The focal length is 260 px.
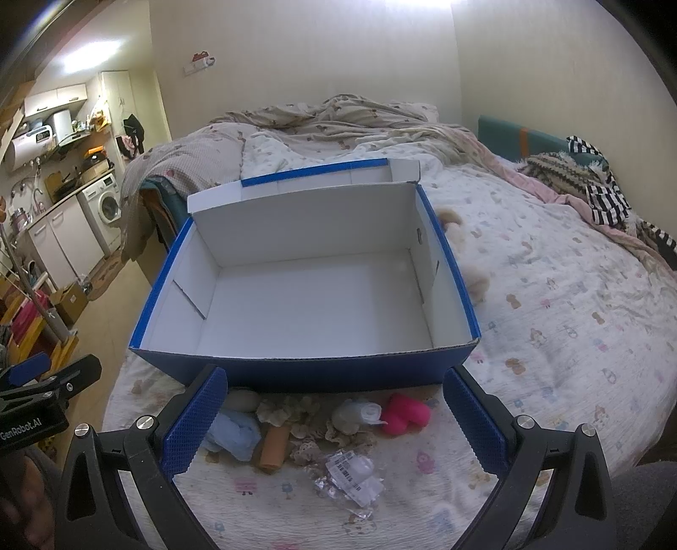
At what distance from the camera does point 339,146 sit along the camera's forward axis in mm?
1222

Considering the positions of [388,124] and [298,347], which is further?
[388,124]

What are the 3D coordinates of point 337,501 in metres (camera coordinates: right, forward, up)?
(0.001, 0.182, -0.189)

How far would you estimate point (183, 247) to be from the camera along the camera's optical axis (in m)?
0.311

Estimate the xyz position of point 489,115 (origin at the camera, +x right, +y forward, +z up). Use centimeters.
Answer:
(96.8, 114.3, 113.0)

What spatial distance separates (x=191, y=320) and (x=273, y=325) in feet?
0.396

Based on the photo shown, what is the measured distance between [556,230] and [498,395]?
1.703ft

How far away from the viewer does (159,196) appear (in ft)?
1.653

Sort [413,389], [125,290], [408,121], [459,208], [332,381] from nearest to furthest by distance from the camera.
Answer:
[332,381] → [413,389] → [459,208] → [408,121] → [125,290]

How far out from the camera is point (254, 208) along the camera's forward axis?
334 millimetres

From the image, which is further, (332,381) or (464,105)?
(464,105)

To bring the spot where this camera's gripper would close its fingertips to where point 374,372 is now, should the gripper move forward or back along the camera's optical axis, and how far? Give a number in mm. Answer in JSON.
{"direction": "forward", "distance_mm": 83}

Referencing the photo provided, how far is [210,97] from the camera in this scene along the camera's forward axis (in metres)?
1.206

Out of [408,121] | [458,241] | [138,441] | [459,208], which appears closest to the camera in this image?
[138,441]

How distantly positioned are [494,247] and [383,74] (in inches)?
60.74

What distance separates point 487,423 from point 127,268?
2432 mm

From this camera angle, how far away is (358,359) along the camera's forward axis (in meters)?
0.183

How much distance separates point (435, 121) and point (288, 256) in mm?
1475

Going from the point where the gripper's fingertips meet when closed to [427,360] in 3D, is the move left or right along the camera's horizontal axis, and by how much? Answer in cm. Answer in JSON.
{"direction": "right", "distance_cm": 7.1}

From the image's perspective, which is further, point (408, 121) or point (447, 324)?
point (408, 121)

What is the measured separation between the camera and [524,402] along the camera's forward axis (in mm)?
220

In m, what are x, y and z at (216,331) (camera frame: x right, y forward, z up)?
(-0.175, 0.349, -0.055)

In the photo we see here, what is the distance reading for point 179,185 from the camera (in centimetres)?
54.5

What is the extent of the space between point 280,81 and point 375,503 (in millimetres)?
1889

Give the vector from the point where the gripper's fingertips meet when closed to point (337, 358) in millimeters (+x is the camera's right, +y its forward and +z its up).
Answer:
(0, 54, -9)

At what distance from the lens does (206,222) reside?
347 mm

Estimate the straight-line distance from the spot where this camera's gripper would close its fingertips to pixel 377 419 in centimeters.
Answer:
10.1
